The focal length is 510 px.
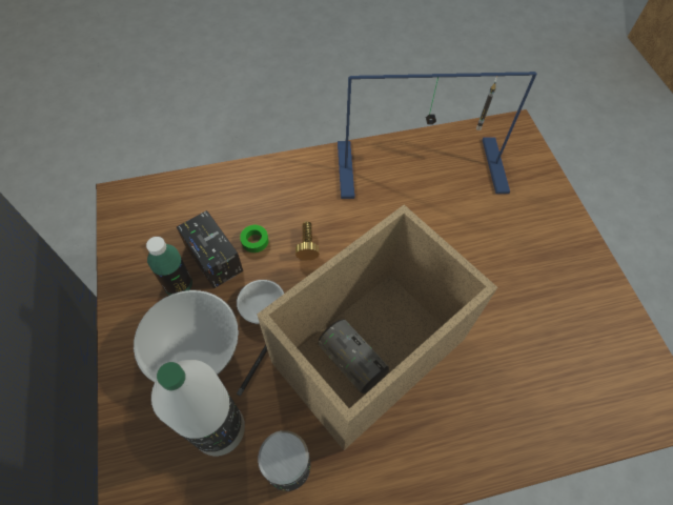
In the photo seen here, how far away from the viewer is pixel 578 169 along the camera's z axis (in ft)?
7.126

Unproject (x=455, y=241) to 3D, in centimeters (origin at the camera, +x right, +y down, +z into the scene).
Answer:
(24.9, -2.3, 106.1)

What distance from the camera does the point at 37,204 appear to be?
2.043 metres

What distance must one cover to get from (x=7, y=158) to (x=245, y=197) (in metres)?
1.618

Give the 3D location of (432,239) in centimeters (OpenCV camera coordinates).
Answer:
(15.3, -2.1, 80.5)

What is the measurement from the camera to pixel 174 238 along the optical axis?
1056 millimetres

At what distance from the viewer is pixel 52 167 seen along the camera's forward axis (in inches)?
84.21

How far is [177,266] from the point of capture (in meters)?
0.913

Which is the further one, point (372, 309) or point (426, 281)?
point (372, 309)

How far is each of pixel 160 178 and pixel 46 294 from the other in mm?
408

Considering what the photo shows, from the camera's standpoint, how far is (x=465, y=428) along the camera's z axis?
871 mm

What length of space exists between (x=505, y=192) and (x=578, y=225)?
16.8 centimetres

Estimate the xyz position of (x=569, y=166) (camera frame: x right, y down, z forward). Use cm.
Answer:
(100.0, -36.8, 218.0)

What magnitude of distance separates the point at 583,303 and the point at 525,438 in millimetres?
299

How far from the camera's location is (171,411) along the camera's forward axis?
62.9cm

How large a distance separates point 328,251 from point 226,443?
41.9 centimetres

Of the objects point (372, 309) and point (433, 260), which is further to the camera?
point (372, 309)

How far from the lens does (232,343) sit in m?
0.903

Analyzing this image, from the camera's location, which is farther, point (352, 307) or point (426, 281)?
point (352, 307)

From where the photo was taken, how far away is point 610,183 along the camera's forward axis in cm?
213.7

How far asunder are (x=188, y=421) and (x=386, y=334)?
16.69 inches
